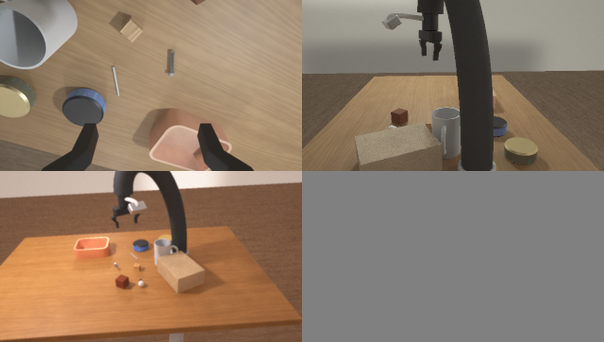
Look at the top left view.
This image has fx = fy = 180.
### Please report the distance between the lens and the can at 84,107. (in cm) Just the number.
37.2

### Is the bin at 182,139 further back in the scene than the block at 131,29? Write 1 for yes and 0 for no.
1

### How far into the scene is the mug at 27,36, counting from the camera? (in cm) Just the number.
28.7

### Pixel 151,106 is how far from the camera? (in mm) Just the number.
421

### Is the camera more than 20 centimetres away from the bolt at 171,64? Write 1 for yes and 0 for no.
1

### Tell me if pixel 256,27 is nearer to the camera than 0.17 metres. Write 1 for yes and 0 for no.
0

